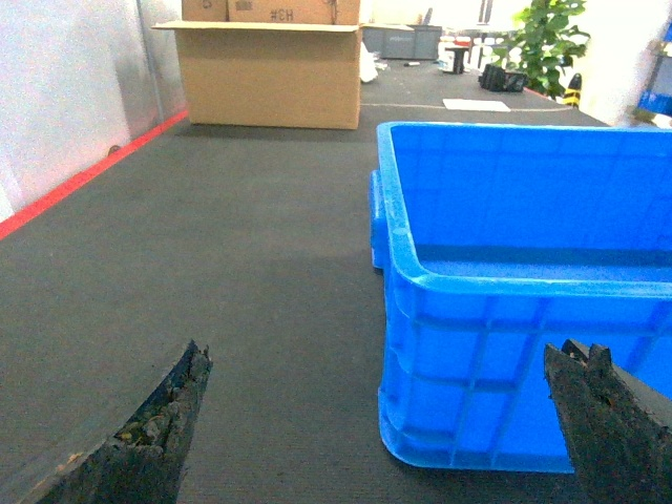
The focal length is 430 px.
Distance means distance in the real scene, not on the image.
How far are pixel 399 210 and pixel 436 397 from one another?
12.9 cm

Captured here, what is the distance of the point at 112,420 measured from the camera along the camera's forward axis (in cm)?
7.2

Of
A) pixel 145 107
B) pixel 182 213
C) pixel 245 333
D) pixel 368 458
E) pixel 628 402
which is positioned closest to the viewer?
pixel 628 402

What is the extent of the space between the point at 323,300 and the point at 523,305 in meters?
0.28

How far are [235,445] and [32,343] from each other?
0.25 metres

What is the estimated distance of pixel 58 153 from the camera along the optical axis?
0.80m

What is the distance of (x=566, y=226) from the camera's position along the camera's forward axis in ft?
1.81

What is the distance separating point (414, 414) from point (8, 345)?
1.312ft

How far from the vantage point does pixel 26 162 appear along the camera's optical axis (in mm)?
718

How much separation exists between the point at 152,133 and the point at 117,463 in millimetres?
1204

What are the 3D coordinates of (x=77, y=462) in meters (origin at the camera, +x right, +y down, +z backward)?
(-0.039, 0.029, -0.062)

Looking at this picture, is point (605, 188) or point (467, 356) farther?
point (605, 188)

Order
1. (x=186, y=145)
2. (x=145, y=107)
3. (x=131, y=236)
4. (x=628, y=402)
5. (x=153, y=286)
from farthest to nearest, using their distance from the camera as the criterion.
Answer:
1. (x=145, y=107)
2. (x=186, y=145)
3. (x=131, y=236)
4. (x=153, y=286)
5. (x=628, y=402)

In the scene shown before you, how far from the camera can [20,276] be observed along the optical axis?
51.8 cm

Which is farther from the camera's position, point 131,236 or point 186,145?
point 186,145

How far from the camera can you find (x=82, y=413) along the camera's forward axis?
1.147ft

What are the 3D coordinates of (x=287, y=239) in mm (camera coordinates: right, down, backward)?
(-85, -32, -609)

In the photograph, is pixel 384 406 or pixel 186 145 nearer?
pixel 384 406

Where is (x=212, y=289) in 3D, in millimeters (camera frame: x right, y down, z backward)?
(-158, 32, -501)

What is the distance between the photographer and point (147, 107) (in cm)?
113.6

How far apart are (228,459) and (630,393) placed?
0.30m

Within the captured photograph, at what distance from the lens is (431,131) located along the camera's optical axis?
494 mm

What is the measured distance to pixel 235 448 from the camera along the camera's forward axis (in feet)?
1.06
